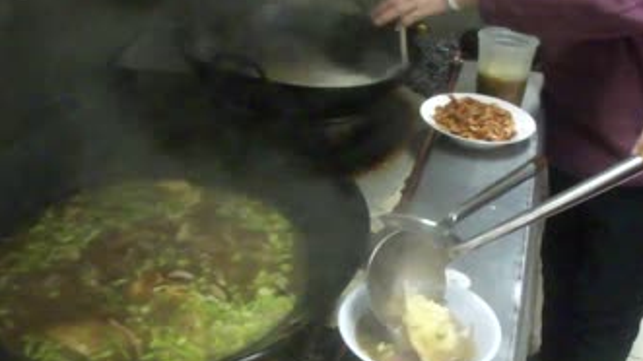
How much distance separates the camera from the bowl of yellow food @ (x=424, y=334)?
1.45 metres
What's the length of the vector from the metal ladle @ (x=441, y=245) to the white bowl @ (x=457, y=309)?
0.09 metres
